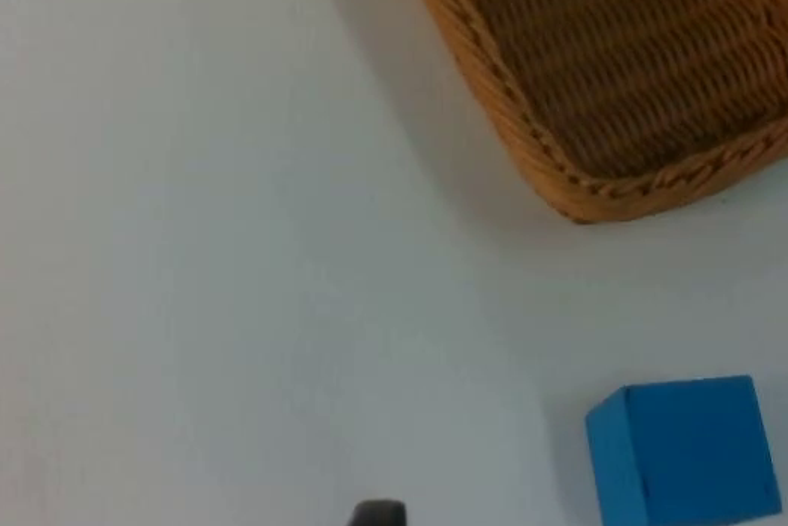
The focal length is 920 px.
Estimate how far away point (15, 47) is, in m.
0.40
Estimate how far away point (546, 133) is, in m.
0.34
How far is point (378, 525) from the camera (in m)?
0.11
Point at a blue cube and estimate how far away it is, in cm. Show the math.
Location: (683, 452)
Opposite edges: (594, 470), (766, 441)
Span in pixels = √((766 - 594)² + (470 - 441)²) = 174 px
True span ≈ 6.4 cm
Distance = focal length × true span / span in pixels = 920 × 6.4 / 174 = 33.8 cm
